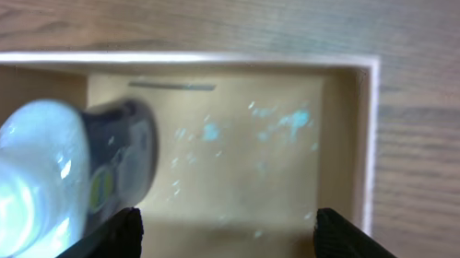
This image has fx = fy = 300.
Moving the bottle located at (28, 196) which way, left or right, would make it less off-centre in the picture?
right

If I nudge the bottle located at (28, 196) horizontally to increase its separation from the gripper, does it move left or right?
left

